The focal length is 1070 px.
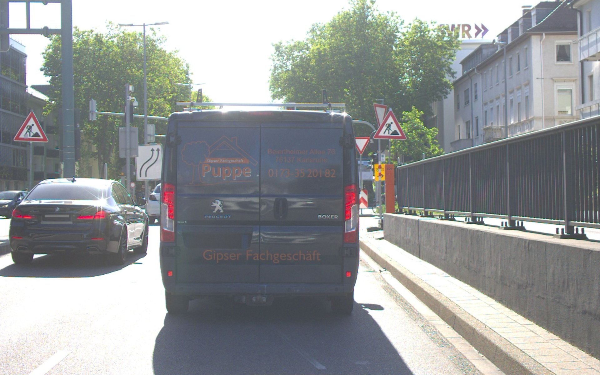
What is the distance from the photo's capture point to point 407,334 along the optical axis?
10.3m

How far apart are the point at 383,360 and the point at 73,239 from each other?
29.1 ft

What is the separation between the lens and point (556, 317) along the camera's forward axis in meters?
8.93

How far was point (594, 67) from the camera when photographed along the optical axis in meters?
59.0

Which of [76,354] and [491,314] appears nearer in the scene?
[76,354]

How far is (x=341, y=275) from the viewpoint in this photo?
10.5 metres

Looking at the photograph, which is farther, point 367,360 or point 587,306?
point 367,360

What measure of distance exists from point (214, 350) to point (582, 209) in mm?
3467

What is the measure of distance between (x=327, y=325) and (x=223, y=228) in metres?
1.48

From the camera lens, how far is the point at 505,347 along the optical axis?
341 inches

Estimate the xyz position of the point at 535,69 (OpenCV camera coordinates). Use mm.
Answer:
(16372, -7789, 73747)

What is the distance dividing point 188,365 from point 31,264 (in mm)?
9747

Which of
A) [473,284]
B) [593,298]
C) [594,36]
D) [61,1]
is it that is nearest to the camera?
[593,298]

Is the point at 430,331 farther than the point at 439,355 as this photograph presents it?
Yes

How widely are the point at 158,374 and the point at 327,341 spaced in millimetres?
2181

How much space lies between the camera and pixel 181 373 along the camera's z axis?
8.14 metres

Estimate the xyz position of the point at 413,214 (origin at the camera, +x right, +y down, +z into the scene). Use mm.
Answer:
(2322, 615, 21482)

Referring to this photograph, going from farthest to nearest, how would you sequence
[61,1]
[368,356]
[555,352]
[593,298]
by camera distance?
[61,1]
[368,356]
[555,352]
[593,298]

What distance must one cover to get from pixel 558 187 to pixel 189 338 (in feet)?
12.4

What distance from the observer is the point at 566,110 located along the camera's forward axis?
7126cm

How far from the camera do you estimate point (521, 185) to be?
11.9 metres

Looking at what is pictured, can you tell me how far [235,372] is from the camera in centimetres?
823

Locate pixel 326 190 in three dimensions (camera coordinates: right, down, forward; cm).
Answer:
(28, 7, 1050)
